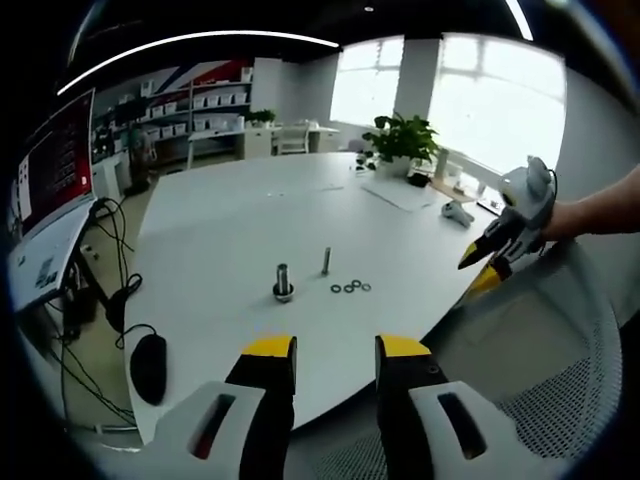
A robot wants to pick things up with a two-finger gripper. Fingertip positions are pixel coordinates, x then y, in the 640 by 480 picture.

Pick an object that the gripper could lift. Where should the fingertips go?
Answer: [[266, 283], [299, 277]]

